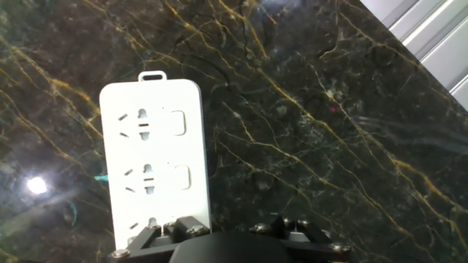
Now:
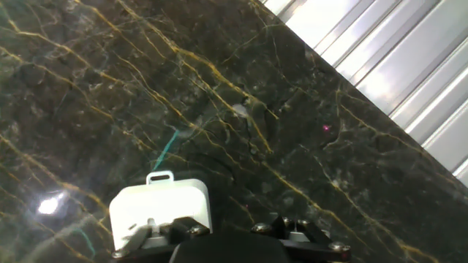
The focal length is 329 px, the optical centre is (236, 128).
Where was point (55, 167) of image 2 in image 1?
[44, 62]
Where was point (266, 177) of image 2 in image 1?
[261, 84]
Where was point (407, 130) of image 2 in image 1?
[405, 42]
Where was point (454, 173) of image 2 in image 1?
[450, 90]
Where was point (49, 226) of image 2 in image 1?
[36, 123]
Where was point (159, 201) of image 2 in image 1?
[152, 93]
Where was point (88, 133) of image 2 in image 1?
[80, 27]
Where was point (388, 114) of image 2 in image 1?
[386, 25]
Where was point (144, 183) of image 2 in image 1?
[136, 80]
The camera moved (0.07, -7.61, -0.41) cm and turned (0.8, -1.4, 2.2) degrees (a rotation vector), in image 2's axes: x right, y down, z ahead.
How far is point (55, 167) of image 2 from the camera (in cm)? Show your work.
Match in image 1: (44, 62)
Lens distortion: small
With the camera's turn undone = (44, 62) rotated by (-0.8, 1.4, -2.2) degrees = (53, 75)
Shift in y = 75 - 167 = -92 px
Pixels from centre = 75 - 128 = -53 px
Depth = (focal length · move down - pixels from centre · move ahead) / shift = (329 · (-7.61) - (-53) · (-0.41)) / (-92) = (-2503.69 - 21.73) / (-92) = -2525.42 / (-92) = 27.5 cm
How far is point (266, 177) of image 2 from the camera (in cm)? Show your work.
Match in image 1: (261, 84)
Lens distortion: small
With the camera's turn undone = (261, 84) rotated by (-0.8, 1.4, -2.2) degrees = (267, 87)
Shift in y = 87 - 177 = -90 px
Pixels from centre = 87 - 128 = -41 px
Depth = (focal length · move down - pixels from centre · move ahead) / shift = (329 · (-7.61) - (-41) · (-0.41)) / (-90) = (-2503.69 - 16.81) / (-90) = -2520.5 / (-90) = 28.0 cm
